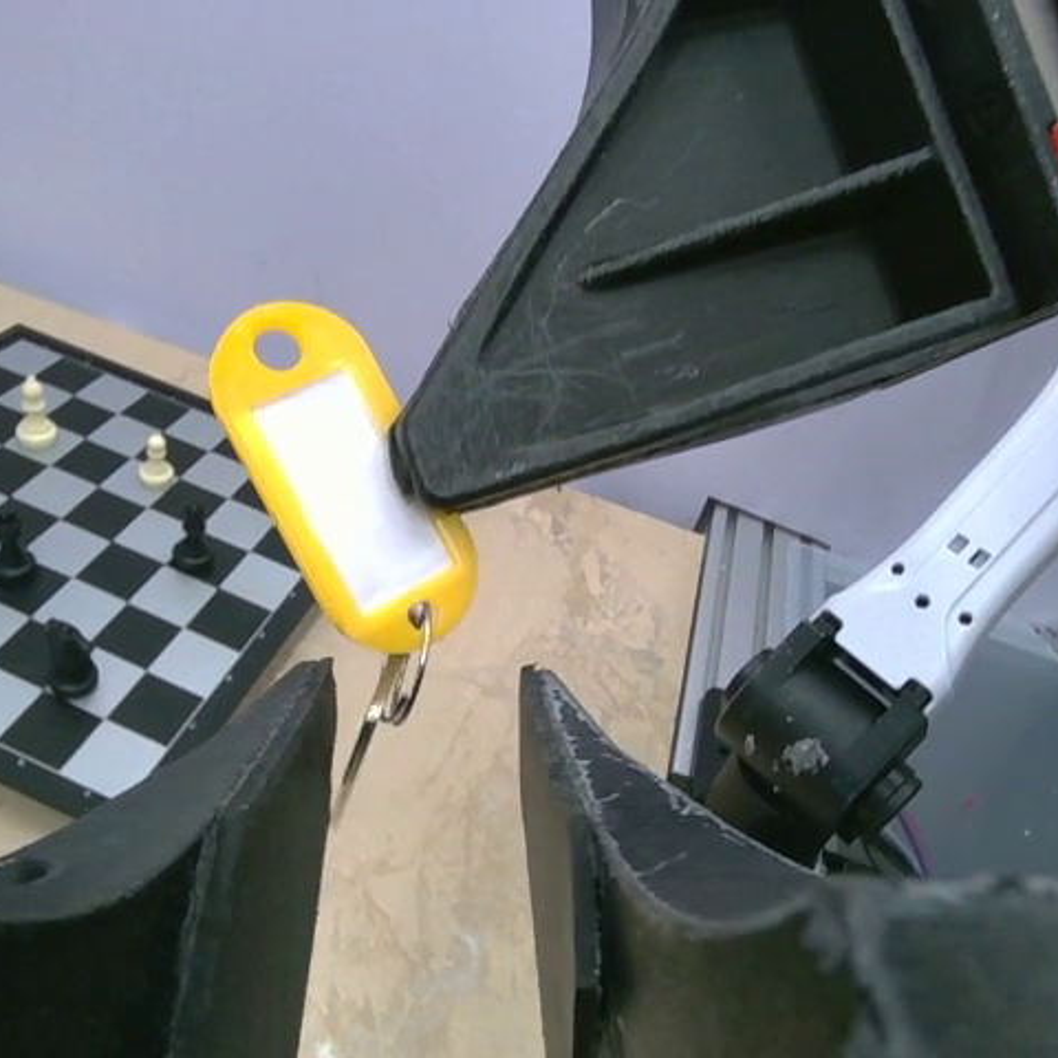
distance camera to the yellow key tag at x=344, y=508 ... 11.8 centimetres
